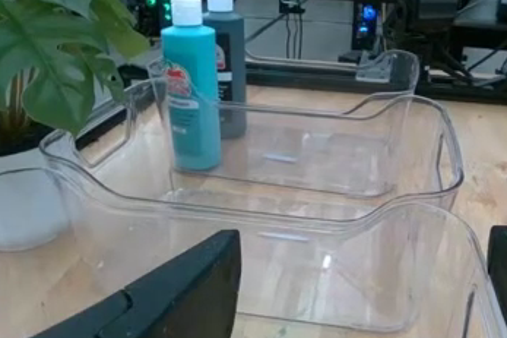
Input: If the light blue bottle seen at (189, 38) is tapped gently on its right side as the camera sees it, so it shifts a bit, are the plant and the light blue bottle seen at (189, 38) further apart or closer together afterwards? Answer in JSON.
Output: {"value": "closer together"}
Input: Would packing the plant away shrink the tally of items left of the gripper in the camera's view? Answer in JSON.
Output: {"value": "yes"}
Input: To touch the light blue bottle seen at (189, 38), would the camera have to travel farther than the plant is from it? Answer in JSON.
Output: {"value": "yes"}
